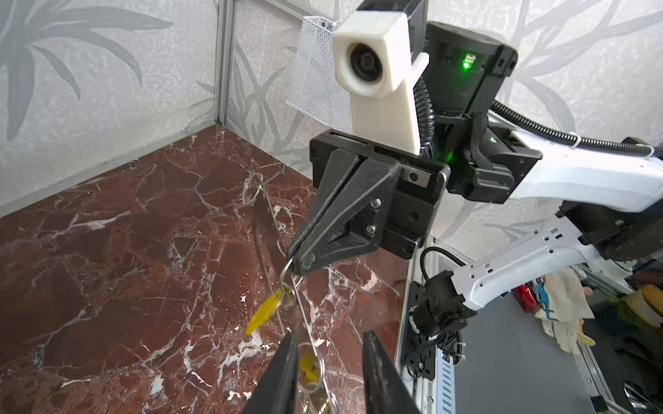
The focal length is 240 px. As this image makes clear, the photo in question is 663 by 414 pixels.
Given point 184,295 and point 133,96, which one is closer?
point 184,295

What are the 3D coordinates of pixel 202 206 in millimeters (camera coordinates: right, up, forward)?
(-294, 0, 553)

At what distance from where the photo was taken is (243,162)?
704 mm

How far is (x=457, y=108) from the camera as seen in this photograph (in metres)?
0.199

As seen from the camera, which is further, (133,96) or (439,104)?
(133,96)

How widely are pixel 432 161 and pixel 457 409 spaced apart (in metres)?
0.513

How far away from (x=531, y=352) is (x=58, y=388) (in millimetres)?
913

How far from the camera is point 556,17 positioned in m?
0.458

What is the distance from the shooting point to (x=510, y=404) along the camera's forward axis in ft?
1.653

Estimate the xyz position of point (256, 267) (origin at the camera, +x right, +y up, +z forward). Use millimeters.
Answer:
(-155, -117, 503)

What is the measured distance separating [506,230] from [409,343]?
441 millimetres

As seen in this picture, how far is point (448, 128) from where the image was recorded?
0.213 meters

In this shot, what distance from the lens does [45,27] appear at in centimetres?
37.7

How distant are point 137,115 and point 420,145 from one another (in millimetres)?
680

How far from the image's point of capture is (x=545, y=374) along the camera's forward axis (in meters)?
0.587

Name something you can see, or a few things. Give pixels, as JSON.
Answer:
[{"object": "keyring", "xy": [271, 223]}]

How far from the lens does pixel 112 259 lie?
0.415 m

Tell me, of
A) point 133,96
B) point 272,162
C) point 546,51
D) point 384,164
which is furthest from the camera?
point 272,162
